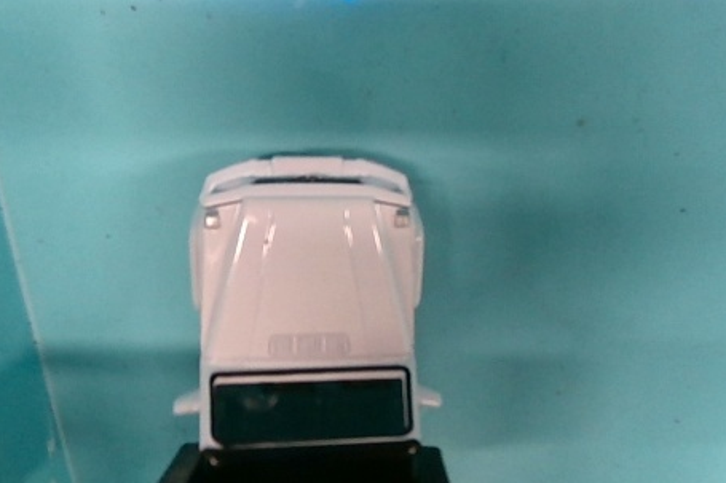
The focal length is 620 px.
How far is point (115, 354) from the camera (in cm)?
17.7
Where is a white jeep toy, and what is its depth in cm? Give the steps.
Location: (307, 244)
Opposite edges: (296, 156), (308, 444)
Size in pixels = √((308 - 296)² + (444 - 156)²) = 288 px
Physical size ≈ 6.3 cm
Distance from the camera = focal length × physical size / size in pixels = 620 × 6.3 / 288 = 13.6 cm
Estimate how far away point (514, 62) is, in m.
0.141
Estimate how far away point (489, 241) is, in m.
0.161
